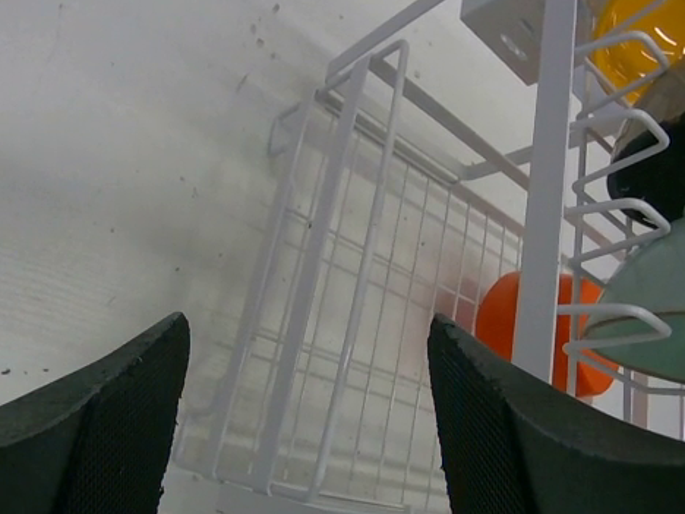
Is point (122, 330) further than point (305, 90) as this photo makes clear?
No

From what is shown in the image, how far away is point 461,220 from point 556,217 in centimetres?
36.0

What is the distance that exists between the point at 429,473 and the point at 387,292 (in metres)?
0.16

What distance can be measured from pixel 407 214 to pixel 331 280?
0.11 m

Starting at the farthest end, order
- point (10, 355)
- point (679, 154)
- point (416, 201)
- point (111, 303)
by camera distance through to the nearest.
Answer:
point (416, 201) > point (111, 303) > point (10, 355) > point (679, 154)

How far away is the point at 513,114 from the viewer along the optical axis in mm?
649

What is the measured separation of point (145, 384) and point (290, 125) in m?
0.35

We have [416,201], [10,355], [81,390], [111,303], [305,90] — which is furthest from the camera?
[416,201]

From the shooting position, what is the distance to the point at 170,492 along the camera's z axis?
0.34 meters

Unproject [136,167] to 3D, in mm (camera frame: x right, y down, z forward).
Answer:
(-129, -56, 355)

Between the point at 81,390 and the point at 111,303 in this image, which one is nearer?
the point at 81,390

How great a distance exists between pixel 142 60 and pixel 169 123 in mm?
43

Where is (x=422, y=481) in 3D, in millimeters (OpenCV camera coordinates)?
(67, 188, 478)

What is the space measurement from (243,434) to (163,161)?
0.612 feet

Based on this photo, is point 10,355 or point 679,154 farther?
point 10,355

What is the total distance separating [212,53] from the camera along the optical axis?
15.88 inches

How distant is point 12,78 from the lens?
314 mm

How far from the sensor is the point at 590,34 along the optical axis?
26.6 centimetres

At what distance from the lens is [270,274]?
0.41 m

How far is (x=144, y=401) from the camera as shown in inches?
4.18

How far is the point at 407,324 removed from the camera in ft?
1.62

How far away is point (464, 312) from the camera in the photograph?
0.54 metres

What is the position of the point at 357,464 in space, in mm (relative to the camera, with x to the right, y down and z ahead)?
(12, 159, 437)
